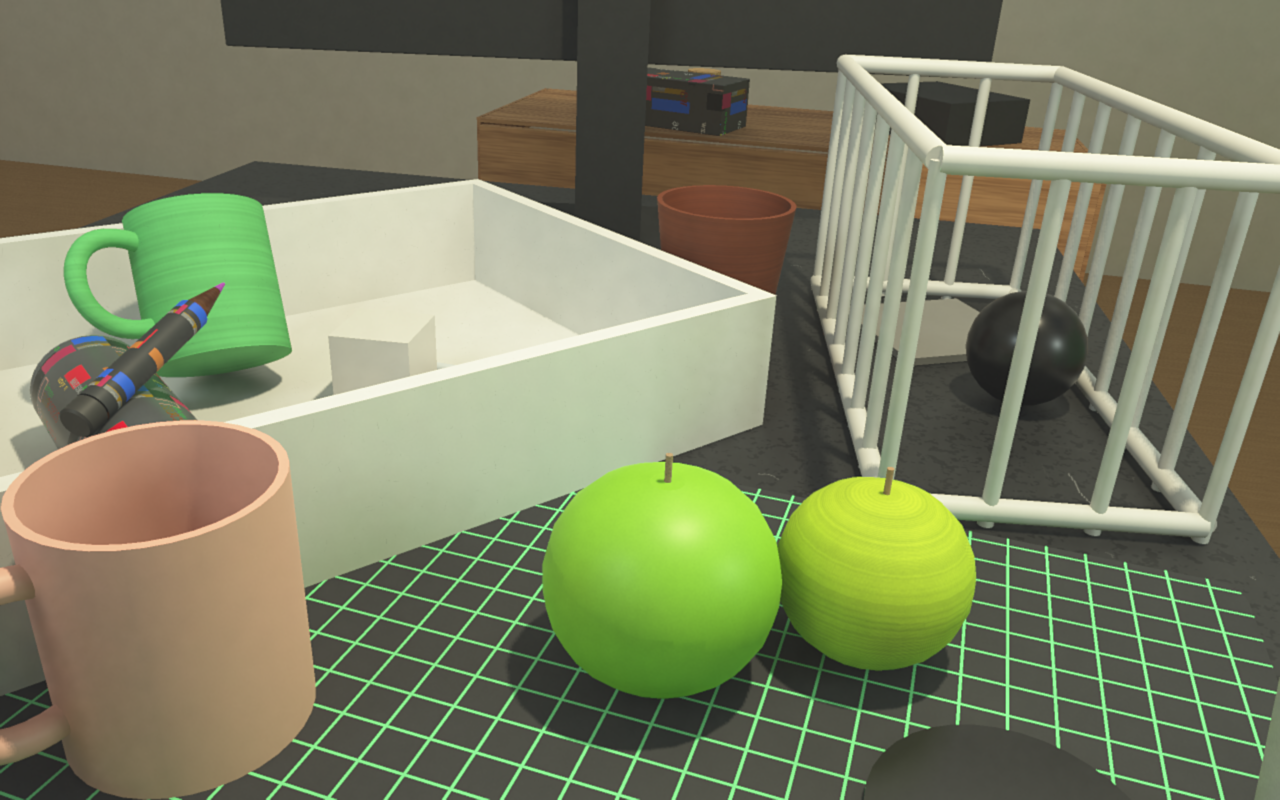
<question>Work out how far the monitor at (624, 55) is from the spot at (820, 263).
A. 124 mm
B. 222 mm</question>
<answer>B.</answer>
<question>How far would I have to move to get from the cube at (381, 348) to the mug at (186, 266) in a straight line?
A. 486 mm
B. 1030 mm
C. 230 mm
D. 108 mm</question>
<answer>D.</answer>
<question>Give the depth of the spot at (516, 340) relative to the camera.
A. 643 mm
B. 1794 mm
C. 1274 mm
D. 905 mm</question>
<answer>A.</answer>
